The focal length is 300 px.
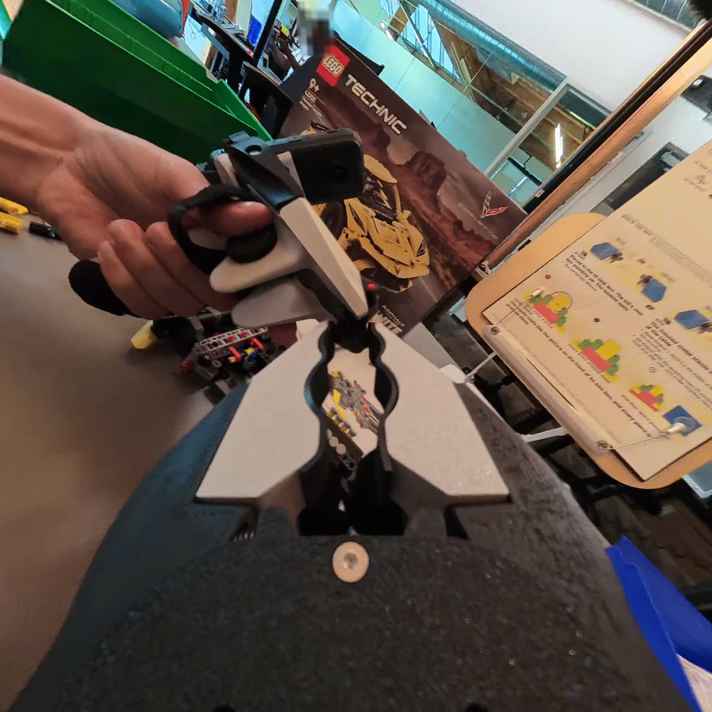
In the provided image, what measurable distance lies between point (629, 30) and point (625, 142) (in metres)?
1.72

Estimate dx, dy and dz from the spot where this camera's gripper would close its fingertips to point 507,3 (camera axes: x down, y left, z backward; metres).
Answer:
(-3.727, -1.613, -3.019)

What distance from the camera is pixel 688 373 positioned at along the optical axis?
0.37m

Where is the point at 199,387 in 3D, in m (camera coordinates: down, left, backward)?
(0.025, 0.123, -0.234)

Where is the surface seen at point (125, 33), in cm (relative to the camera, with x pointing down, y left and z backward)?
(-48.2, 34.5, -44.7)

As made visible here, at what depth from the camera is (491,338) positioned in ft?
1.42

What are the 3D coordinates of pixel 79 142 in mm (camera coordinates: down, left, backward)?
(-115, 149, -161)

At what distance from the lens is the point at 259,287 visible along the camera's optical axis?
16.5 centimetres

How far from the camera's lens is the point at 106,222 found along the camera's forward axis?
0.17 metres

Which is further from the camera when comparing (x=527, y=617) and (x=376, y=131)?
(x=376, y=131)

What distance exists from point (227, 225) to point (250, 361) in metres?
0.13

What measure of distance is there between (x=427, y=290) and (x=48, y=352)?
0.42 m

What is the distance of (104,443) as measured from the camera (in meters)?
0.17

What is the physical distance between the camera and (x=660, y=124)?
271.5cm

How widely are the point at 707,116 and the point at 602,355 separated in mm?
3982

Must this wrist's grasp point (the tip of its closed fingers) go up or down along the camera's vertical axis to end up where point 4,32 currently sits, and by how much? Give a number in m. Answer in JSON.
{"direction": "up", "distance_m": 0.306}

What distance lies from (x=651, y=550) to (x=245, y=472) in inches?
151.64

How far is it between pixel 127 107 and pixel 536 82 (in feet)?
15.44

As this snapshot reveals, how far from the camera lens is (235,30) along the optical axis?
8.943 ft

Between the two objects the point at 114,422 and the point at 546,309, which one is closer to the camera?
the point at 114,422

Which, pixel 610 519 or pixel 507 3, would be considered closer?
pixel 610 519

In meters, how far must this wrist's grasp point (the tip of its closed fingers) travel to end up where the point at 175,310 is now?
0.12

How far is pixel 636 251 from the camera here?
15.98 inches

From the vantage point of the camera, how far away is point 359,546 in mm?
52

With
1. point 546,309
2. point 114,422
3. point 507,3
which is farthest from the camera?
point 507,3

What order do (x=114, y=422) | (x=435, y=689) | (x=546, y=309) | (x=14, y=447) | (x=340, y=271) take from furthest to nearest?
1. (x=546, y=309)
2. (x=114, y=422)
3. (x=14, y=447)
4. (x=340, y=271)
5. (x=435, y=689)

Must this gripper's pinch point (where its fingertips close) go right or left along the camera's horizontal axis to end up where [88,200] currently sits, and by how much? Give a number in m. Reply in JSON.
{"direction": "left", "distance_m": 0.148}
